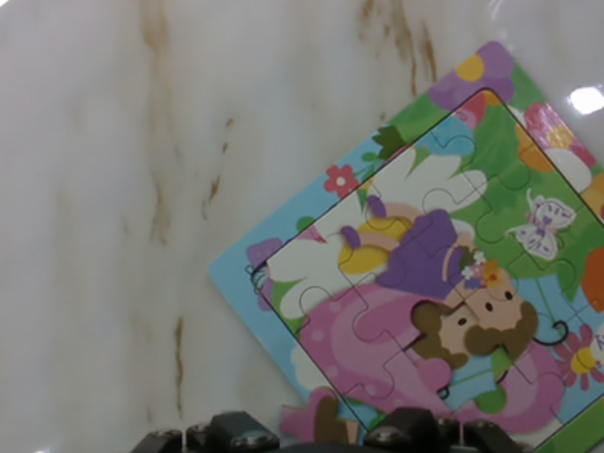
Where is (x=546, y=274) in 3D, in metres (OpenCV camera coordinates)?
(0.096, 0.019, 0.266)

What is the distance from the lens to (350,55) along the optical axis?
27.8 centimetres

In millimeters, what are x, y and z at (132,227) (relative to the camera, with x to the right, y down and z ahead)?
(-68, 0, 279)

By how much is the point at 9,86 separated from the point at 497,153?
19.7 cm

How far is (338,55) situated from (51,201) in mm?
129

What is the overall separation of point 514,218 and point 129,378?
6.48 inches

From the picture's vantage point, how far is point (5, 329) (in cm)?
28.0

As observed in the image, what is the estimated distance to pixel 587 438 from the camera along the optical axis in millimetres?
263

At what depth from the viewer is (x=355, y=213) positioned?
0.271 meters

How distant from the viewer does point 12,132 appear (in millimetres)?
283

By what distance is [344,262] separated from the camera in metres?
0.270

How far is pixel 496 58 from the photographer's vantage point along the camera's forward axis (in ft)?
0.889

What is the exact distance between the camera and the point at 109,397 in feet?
0.908

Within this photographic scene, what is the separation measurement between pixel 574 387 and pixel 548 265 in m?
0.048

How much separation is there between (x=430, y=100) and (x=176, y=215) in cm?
11.1

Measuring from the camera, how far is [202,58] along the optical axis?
0.281 m

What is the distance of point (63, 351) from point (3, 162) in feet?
0.258

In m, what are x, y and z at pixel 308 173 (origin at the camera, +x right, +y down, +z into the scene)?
(0.002, -0.021, 0.277)
